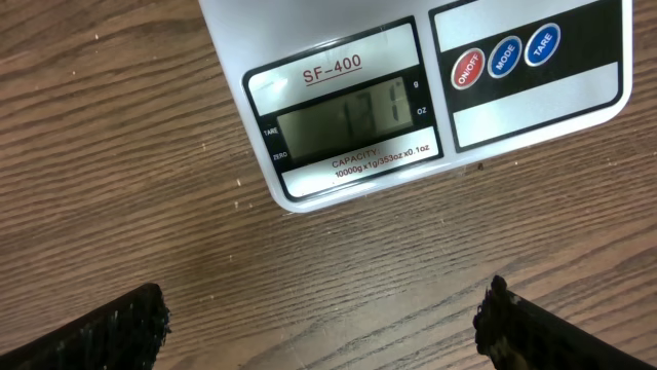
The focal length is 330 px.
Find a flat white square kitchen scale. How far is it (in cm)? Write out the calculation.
Pixel: (339, 30)
Opposite edges: (237, 106), (624, 106)
Apparent size = 624 - 237 = 387 px
True size ≈ 15.5 cm
Distance from the camera = focal length · true size / apparent size = 330 · 15.5 / 387 = 13.2 cm
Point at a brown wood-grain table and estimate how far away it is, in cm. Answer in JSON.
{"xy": [122, 154], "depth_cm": 15.6}
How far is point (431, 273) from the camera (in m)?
0.166
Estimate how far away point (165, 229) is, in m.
0.163
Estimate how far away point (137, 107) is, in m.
0.151
